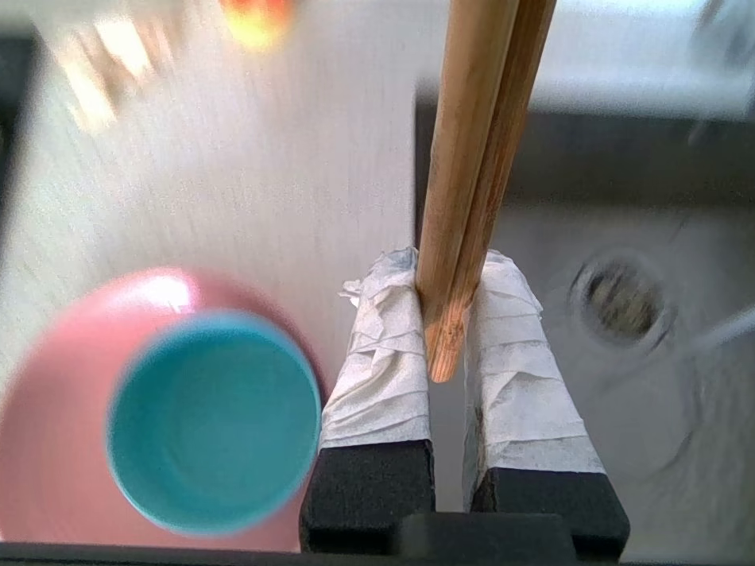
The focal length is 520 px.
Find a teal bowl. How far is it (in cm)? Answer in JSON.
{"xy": [214, 424], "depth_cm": 31.8}
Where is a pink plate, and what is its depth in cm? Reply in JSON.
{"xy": [58, 503], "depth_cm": 30.4}
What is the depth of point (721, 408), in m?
0.58
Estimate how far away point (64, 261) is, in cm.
34.9
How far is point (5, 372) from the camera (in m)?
0.34
